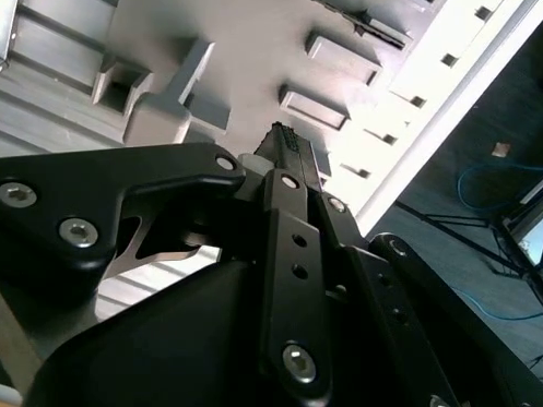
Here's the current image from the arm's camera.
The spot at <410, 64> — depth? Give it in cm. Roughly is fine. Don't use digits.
Thirty-four centimetres
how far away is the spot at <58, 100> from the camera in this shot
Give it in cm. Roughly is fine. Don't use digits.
Thirty-six centimetres
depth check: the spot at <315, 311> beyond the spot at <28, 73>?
No
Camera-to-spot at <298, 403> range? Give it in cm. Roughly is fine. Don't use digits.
Six centimetres
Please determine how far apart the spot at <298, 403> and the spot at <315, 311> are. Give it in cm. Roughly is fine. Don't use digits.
Two centimetres
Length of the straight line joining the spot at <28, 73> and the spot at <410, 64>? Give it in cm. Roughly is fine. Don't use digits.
Thirty-one centimetres
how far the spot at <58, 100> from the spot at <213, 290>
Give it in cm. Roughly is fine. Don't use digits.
Thirty-five centimetres
